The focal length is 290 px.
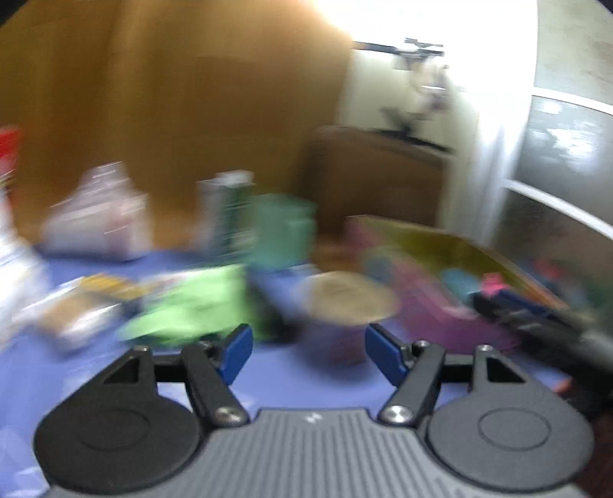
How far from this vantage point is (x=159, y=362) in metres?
0.083

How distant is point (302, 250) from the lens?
0.415 metres

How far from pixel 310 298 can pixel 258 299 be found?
0.174ft

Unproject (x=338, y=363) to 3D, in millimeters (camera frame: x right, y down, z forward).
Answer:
(24, 95, 248)

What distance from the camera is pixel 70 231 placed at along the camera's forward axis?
281mm

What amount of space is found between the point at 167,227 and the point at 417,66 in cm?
55.7

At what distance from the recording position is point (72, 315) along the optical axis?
0.588 ft

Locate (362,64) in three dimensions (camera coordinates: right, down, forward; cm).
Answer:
(9.1, -35.9, 42.6)

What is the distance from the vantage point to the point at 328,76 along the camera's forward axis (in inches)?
16.44

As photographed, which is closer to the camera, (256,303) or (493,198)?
(256,303)

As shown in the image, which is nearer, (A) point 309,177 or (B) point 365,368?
(B) point 365,368

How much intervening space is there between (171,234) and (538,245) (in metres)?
0.770

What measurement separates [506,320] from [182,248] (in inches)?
17.36

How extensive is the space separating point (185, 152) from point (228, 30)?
21.6 centimetres

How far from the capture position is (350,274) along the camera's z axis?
1.444 feet

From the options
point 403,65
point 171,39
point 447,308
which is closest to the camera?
point 447,308

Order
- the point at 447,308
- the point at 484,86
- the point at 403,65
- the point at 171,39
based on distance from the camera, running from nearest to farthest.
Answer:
1. the point at 447,308
2. the point at 171,39
3. the point at 403,65
4. the point at 484,86

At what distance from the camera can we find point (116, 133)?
1.104 feet

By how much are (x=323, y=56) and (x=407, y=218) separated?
0.370 meters

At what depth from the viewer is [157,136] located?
14.50 inches

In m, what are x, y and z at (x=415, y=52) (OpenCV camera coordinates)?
(0.205, -0.412, 0.425)

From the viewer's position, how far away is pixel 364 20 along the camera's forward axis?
38.1cm

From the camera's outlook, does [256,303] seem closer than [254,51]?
Yes
